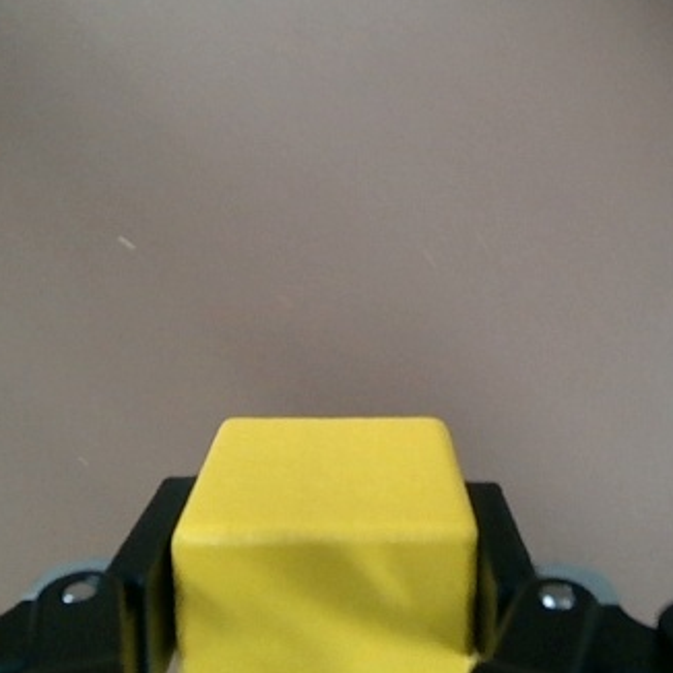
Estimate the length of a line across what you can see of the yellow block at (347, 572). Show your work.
True size: about 4.7 cm
Endpoints: (176, 572), (473, 572)
Size in pixels = 473 - 176 = 297 px
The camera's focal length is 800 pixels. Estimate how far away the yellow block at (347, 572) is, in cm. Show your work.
Distance from the camera = focal length * true size / size in pixels = 800 * 4.7 / 297 = 12.7 cm
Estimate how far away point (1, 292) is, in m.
0.501
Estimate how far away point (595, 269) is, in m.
0.505
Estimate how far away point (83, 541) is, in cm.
52.1
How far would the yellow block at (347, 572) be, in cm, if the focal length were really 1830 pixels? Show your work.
Distance from the camera = focal length * true size / size in pixels = 1830 * 4.7 / 297 = 29.0 cm
